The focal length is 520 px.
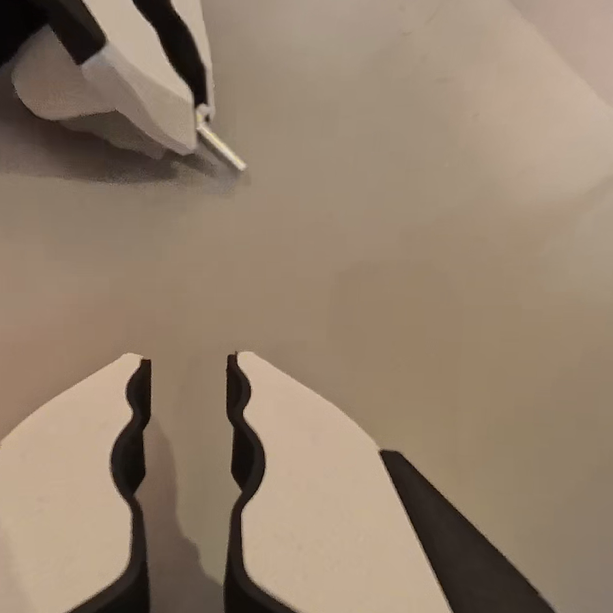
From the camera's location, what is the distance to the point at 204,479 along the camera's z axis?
6.98 inches

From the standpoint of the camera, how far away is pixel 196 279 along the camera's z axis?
0.21m

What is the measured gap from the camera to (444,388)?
22.0 cm

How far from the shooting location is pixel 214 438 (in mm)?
185

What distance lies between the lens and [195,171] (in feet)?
0.78

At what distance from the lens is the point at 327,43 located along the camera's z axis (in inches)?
11.49
